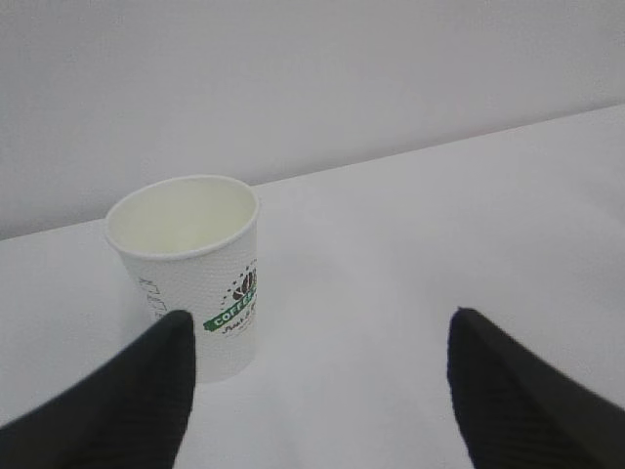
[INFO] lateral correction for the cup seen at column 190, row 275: left
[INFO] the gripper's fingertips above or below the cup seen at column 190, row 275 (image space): below
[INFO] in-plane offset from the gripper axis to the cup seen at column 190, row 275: 0.068 m to the left and 0.043 m down
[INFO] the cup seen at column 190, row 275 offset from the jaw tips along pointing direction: 0.127 m
